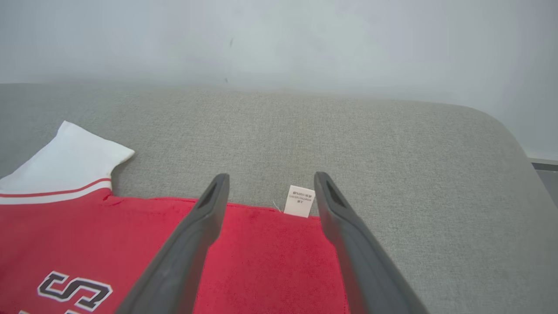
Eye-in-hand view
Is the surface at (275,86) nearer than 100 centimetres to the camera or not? Yep.
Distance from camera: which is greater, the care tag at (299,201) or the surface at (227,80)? The surface at (227,80) is more distant.
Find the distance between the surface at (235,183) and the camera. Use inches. 9.5 inches from the camera.
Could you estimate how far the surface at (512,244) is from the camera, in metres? It's roughly 0.214 metres from the lens.
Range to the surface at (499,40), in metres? Estimated at 0.358 metres.
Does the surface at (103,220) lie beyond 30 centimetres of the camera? Nope.
